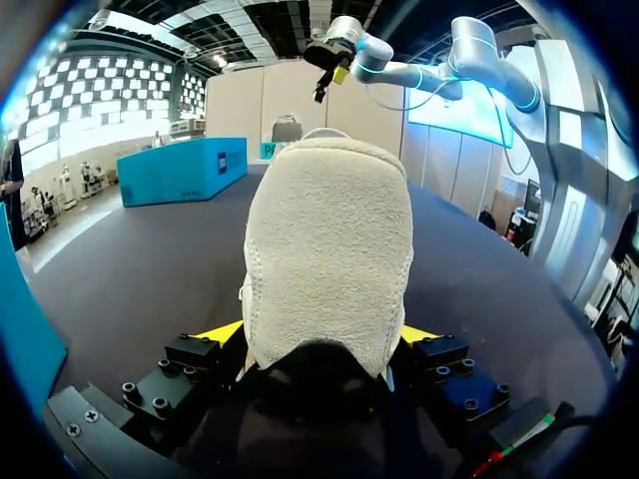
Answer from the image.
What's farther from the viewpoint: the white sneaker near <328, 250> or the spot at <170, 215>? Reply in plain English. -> Seen from the camera, of the white sneaker near <328, 250> and the spot at <170, 215> the further one is the spot at <170, 215>.
